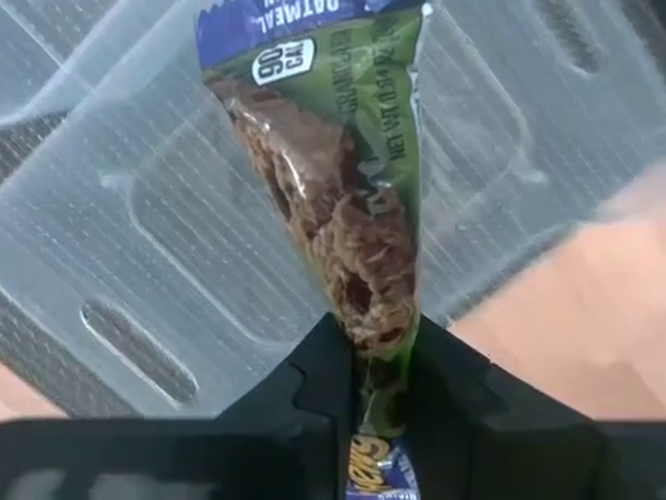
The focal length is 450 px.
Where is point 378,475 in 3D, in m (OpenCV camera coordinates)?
(0.009, 0.045, 0.090)

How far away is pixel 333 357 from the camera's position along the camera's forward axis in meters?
0.07

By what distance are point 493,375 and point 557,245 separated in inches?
6.54

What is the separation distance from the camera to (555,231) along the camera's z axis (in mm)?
209

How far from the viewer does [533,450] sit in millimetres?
44

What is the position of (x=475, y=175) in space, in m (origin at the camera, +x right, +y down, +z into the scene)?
(0.064, -0.033, 0.201)

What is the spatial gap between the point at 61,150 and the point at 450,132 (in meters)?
0.18

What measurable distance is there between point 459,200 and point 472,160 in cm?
1.9

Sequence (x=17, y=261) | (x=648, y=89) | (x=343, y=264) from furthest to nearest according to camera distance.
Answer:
(x=17, y=261)
(x=648, y=89)
(x=343, y=264)

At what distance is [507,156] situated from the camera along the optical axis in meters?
0.20

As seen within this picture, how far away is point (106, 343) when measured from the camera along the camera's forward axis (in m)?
0.23

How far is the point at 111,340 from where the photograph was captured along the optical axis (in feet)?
0.76

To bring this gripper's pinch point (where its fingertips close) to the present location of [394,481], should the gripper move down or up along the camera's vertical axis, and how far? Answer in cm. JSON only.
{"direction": "down", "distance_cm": 2.9}

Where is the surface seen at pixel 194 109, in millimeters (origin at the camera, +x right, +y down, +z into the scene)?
(-61, -62, 196)

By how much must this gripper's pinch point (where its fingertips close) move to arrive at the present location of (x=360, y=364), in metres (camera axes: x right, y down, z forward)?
(-0.006, 0.003, -0.030)

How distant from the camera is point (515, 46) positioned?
18.5 centimetres

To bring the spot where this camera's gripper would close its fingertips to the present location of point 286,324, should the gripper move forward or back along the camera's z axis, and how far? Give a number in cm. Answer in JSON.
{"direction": "forward", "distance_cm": 11.6}

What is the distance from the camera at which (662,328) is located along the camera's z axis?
22.7 cm

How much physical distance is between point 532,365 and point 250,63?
0.22 meters

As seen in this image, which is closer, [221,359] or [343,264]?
[343,264]

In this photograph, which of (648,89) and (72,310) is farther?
(72,310)

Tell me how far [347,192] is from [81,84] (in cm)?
17.7

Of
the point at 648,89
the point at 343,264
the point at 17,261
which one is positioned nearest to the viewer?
the point at 343,264

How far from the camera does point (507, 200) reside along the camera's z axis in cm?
20.5

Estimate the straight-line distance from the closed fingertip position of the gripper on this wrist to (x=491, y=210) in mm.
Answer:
121

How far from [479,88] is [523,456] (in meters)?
0.17

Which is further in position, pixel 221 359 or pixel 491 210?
pixel 221 359
